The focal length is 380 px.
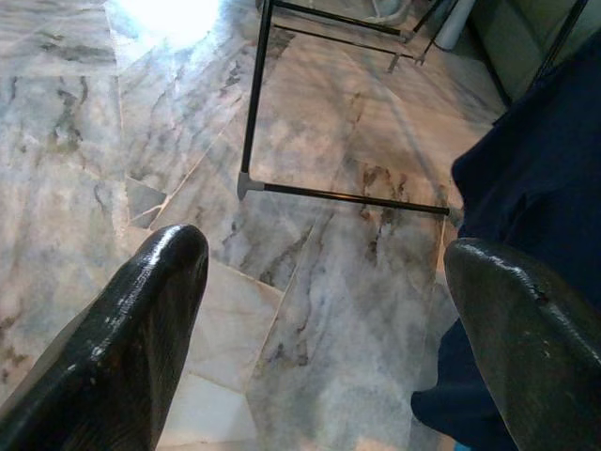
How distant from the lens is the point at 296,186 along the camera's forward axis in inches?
33.35

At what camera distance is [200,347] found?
670 mm

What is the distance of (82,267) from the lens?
68.9 centimetres

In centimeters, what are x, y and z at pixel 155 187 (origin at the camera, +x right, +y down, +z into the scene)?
(-31.5, -8.6, 80.7)

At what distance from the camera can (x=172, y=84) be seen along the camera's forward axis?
967 mm

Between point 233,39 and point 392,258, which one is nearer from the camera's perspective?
point 392,258

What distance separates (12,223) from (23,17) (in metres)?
0.607

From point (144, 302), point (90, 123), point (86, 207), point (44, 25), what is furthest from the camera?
point (44, 25)

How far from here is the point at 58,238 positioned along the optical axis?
27.78 inches

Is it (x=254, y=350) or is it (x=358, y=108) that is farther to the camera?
(x=358, y=108)

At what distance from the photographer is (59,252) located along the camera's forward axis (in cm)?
69.3

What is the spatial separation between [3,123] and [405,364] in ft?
3.189

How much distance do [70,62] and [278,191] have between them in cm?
61.4

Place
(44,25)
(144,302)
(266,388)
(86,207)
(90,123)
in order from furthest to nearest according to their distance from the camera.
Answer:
(44,25) > (90,123) > (86,207) > (266,388) > (144,302)

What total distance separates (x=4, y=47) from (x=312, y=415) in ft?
3.523

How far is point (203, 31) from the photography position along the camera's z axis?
3.604 feet

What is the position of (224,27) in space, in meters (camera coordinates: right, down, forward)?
(-0.235, -0.604, 1.134)

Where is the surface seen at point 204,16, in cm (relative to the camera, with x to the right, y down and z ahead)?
(-29.8, -63.9, 113.4)

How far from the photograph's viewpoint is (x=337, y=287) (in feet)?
2.600

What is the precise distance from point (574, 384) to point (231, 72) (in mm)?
1106

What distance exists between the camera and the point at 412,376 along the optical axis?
0.738m

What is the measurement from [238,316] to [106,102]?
1.965 ft

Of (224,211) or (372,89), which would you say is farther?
(372,89)
